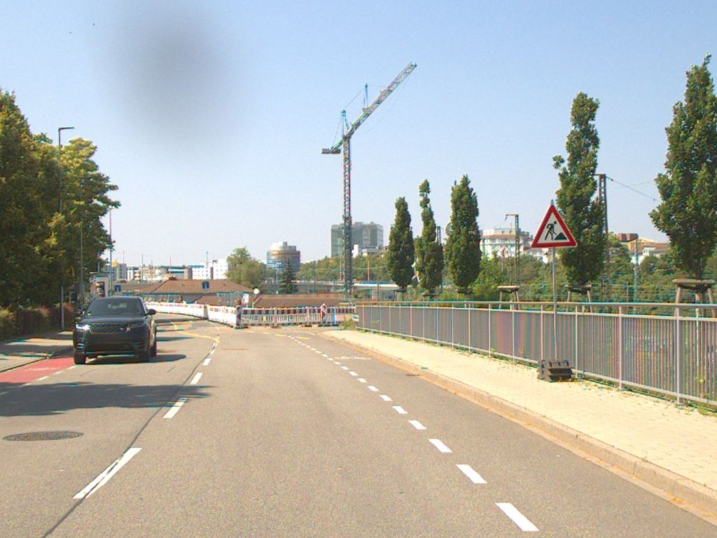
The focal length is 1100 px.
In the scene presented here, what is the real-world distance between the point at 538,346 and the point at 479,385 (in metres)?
4.33

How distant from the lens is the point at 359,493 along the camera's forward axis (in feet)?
29.2

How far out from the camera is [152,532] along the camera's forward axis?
728cm

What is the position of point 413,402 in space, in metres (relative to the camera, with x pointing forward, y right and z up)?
(16.90, 0.84, -1.96)

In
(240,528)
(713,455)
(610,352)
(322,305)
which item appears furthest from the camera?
(322,305)

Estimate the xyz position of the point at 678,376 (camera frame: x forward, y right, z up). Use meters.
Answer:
(14.95, 4.36, -1.39)

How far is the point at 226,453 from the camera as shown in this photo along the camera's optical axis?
1098 centimetres

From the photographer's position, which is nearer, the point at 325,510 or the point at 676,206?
the point at 325,510

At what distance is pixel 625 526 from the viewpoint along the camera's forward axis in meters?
7.53

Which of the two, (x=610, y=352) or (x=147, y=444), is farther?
(x=610, y=352)

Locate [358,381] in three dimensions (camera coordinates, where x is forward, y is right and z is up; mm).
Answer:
(21378, -5, -2072)

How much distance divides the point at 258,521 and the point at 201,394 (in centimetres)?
1065

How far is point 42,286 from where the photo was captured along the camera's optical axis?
55704mm

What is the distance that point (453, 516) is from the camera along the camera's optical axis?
790 centimetres

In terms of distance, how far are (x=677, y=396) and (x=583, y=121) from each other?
10537 mm

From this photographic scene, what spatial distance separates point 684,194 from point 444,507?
1145cm

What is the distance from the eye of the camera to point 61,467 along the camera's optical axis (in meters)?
10.3

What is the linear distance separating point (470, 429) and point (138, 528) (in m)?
6.49

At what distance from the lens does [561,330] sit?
68.4ft

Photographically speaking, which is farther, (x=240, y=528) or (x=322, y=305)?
(x=322, y=305)

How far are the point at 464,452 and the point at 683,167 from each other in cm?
915

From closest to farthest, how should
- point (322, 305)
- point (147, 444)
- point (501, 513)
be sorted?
1. point (501, 513)
2. point (147, 444)
3. point (322, 305)

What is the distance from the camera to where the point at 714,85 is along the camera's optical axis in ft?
60.6
